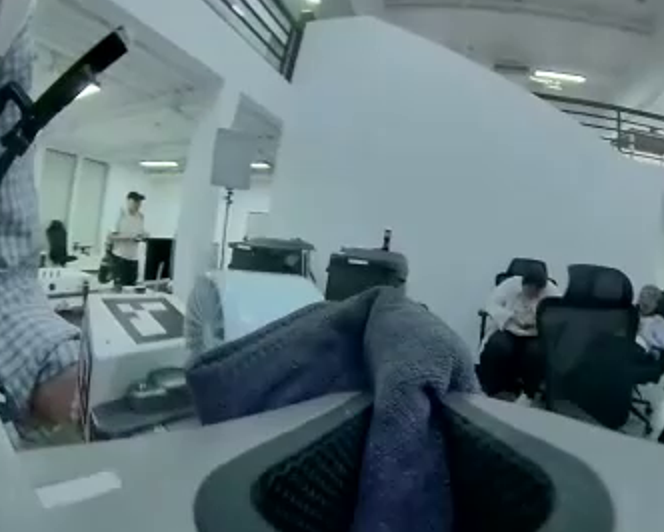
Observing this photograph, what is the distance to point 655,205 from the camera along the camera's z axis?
5.611ft

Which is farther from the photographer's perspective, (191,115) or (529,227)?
(191,115)

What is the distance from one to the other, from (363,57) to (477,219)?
188.2 centimetres

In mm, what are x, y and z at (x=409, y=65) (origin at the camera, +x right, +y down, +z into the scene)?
(617, -1846, 2375)

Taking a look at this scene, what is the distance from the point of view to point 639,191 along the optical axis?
5.787 ft

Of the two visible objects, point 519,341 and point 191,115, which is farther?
point 191,115

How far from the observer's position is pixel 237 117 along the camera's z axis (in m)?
2.805

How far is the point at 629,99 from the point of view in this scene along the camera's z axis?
3.471 meters

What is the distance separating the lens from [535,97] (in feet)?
6.666

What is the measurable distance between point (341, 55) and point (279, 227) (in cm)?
176.1

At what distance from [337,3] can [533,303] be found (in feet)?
15.205

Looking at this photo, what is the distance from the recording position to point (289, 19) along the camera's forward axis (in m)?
2.767

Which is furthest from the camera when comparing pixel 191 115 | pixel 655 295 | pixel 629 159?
pixel 191 115

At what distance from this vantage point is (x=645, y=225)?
69.19 inches

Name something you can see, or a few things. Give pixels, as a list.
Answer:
- cloth (377, 365)

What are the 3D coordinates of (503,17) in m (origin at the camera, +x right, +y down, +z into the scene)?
(2.621, -4.274, 3.598)

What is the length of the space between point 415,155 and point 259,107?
58.36 inches

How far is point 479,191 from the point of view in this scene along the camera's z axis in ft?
7.332
